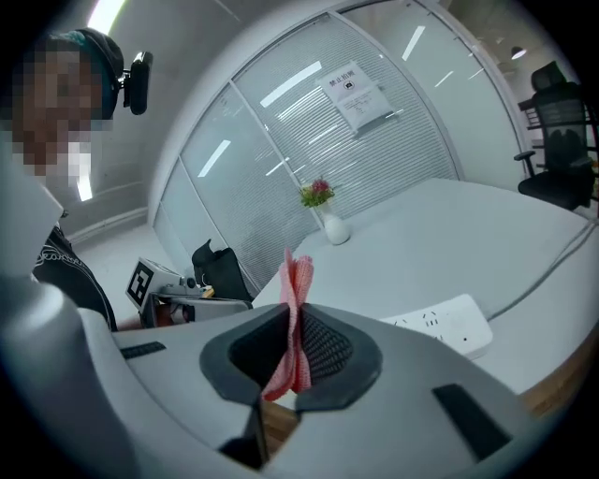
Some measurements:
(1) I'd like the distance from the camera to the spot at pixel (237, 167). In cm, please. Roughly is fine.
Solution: approximately 125 cm
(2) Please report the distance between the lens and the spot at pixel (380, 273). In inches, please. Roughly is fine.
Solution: approximately 13 in
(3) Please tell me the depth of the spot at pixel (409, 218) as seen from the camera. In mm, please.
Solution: approximately 460 mm
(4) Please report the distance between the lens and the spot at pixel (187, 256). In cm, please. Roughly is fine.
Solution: approximately 233 cm
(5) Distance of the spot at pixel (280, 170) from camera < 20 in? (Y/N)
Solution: N
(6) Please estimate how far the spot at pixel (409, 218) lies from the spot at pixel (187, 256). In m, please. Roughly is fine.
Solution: approximately 3.20 m
